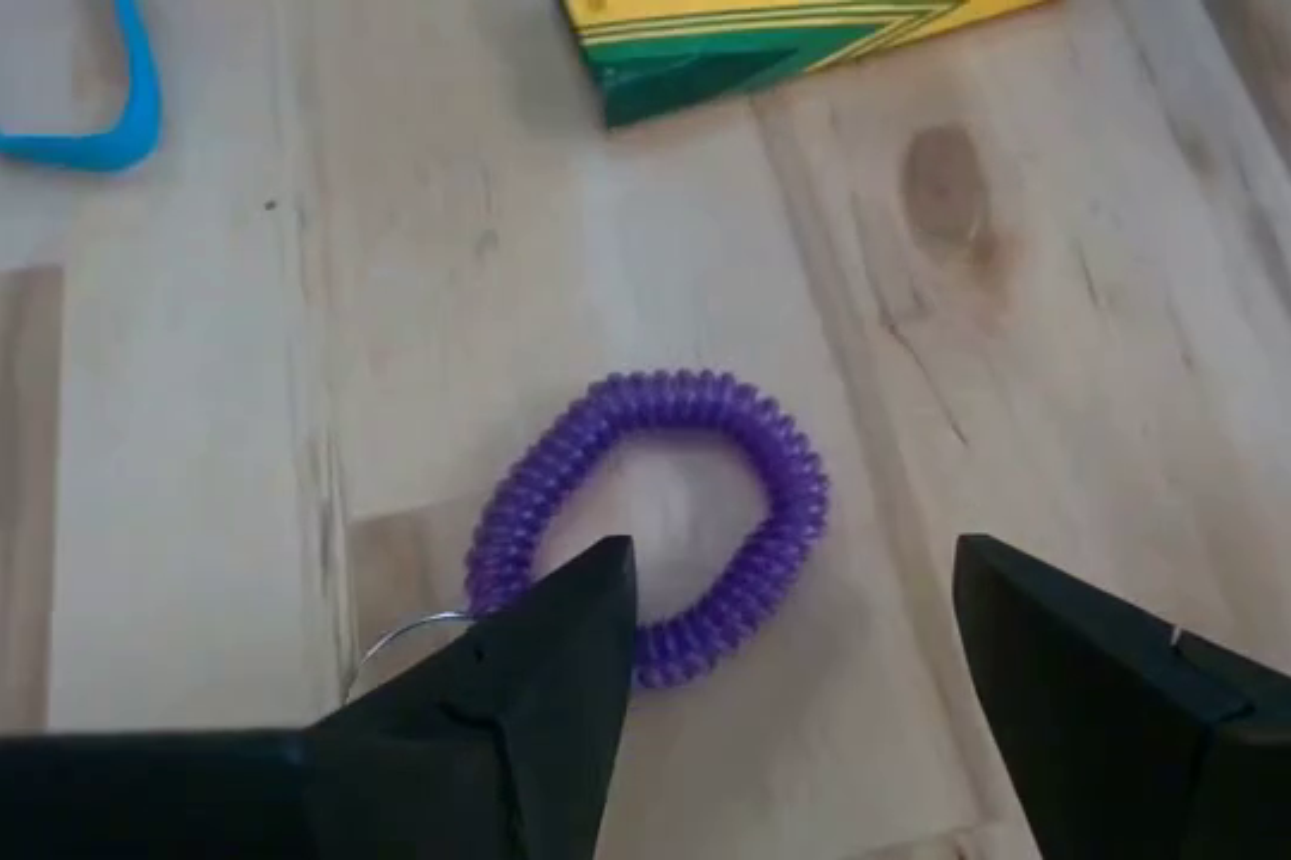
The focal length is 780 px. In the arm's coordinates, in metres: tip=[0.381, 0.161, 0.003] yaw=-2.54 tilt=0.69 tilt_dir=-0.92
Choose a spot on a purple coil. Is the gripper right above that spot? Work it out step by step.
Purple coil: pixel (634, 402)
Spot straight below the gripper: (808, 570)
Gap right in the picture: about -0.027 m
Gap up in the picture: about 0.026 m
Picture right, in the arm's axes = (cos(yaw), sin(yaw)) = (cos(-2.54), sin(-2.54)) = (-0.824, -0.566)
Picture up, in the arm's axes = (-sin(yaw), cos(yaw)) = (0.566, -0.824)
Move = gap right * picture right + gap up * picture up = -0.027 * (-0.824, -0.566) + 0.026 * (0.566, -0.824) = (0.037, -0.006) m
Target = tip + move = (0.381, 0.161) + (0.037, -0.006) = (0.418, 0.155) m
Length of the move = sqrt(0.037^2 + (-0.006)^2) = 0.037 m
Lined up (within 0.02 m)? 0.037 >= 0.02, so no
